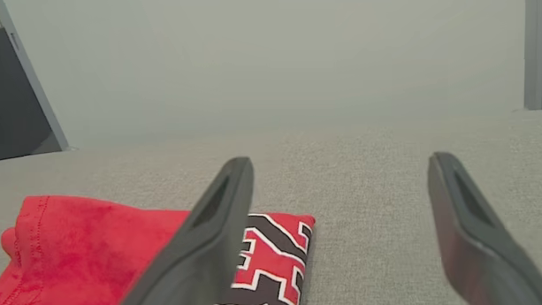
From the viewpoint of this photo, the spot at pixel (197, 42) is 82.2 cm away.
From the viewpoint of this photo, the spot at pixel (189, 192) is 42.8 cm away.
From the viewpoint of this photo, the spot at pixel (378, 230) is 31.3 cm away.
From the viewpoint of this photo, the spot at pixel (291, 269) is 26.9 cm away.
